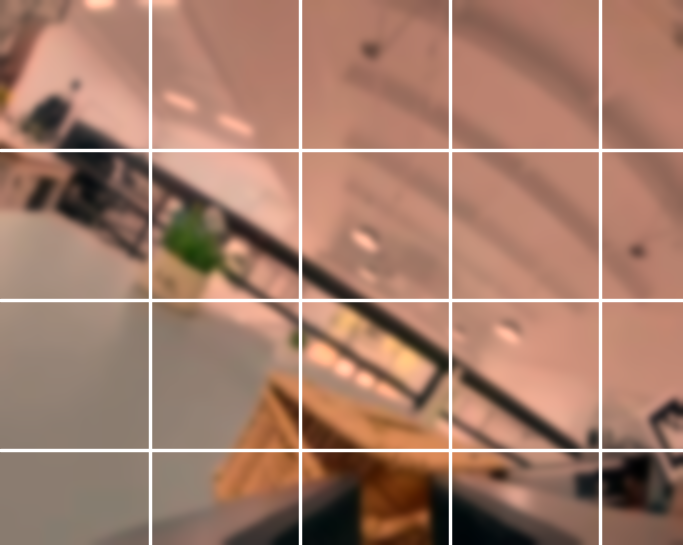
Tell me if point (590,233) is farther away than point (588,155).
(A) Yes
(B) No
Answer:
(A) Yes
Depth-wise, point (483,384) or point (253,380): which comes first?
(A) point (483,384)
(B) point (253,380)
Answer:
(B) point (253,380)
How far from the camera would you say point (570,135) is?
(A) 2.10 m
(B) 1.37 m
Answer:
(A) 2.10 m
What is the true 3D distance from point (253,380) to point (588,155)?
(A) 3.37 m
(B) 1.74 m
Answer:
(A) 3.37 m
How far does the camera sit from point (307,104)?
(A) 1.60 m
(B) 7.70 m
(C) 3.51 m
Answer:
(C) 3.51 m
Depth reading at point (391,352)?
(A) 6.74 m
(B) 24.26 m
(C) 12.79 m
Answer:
(A) 6.74 m
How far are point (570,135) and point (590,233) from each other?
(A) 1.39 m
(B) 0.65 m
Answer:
(A) 1.39 m
